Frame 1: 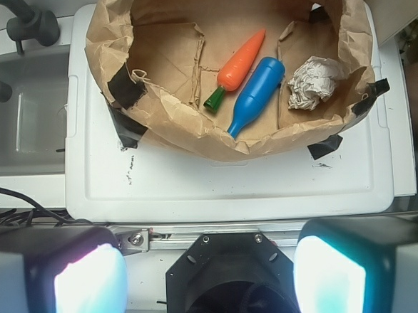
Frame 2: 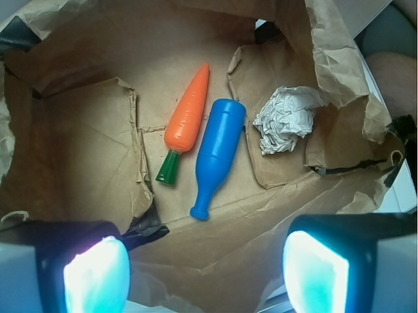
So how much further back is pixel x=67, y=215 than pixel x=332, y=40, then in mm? 70 mm.
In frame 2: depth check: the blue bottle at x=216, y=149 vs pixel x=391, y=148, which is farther The blue bottle at x=216, y=149.
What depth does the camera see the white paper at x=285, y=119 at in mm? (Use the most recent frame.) 180 mm.
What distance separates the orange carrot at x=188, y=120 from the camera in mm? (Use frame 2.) 200 mm.
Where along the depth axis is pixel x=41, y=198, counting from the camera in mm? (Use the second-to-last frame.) 289 mm.
